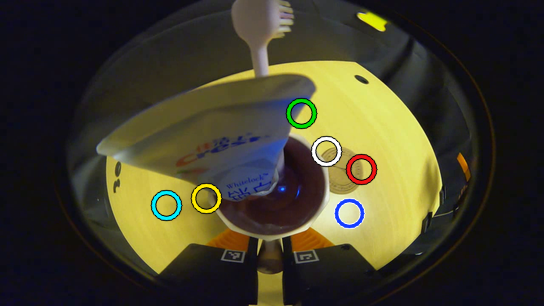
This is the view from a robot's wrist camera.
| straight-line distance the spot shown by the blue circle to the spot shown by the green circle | 23 cm. |
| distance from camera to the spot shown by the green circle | 26 cm. |
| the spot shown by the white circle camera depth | 23 cm. |
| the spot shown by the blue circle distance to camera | 19 cm. |
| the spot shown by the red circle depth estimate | 22 cm. |
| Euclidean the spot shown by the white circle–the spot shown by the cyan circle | 33 cm. |
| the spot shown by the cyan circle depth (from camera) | 19 cm. |
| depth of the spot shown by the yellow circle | 21 cm. |
